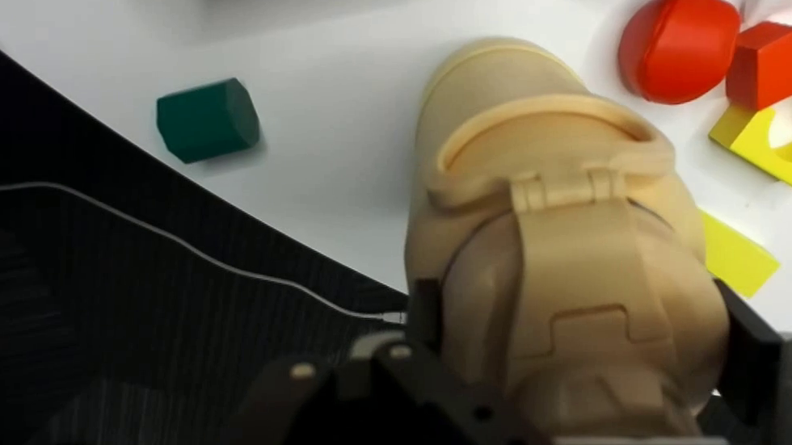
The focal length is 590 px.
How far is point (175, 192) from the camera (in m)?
1.25
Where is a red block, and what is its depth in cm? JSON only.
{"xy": [781, 65], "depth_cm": 30.3}
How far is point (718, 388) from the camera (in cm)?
14.6
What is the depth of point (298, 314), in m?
1.37
